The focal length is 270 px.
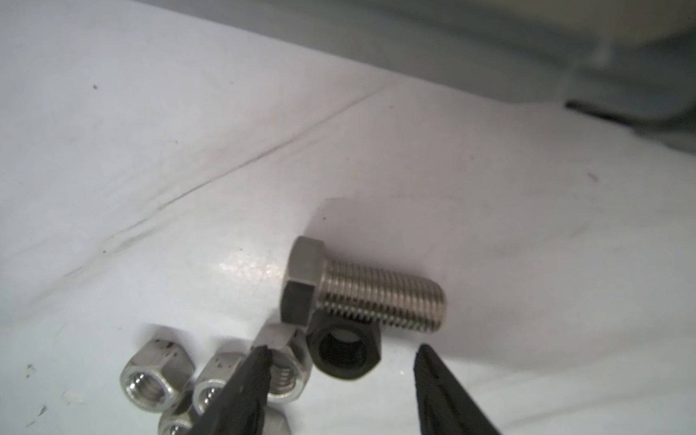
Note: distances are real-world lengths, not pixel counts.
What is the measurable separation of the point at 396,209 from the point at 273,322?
2.53 inches

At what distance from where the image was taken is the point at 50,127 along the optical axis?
95 mm

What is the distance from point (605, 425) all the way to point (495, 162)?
4.07 inches

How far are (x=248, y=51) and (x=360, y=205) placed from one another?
0.056 meters

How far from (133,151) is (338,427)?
131 millimetres

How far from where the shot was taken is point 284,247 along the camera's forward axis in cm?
9.8

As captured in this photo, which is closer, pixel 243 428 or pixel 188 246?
pixel 243 428

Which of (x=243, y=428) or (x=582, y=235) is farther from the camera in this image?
(x=582, y=235)

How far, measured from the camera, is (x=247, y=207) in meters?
0.095

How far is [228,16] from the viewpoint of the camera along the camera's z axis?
7.9 centimetres

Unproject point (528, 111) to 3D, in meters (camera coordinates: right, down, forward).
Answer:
(0.051, -0.028, 0.078)

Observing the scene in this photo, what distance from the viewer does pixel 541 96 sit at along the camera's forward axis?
0.076 meters

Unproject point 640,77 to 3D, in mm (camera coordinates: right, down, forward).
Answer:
(76, -34, 72)

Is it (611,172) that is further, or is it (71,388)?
(71,388)

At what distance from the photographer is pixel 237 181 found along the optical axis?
93mm

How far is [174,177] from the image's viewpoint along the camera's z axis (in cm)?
9.5

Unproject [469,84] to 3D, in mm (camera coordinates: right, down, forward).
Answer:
(34, -35, 77)

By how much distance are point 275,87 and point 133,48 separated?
0.048 m

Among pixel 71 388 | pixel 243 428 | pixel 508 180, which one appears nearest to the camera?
pixel 243 428

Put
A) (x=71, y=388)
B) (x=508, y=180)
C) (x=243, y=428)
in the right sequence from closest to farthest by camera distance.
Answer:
(x=243, y=428)
(x=508, y=180)
(x=71, y=388)

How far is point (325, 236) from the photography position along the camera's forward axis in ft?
0.311

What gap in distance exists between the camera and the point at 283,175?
9.0 cm

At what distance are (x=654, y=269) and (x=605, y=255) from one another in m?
0.015
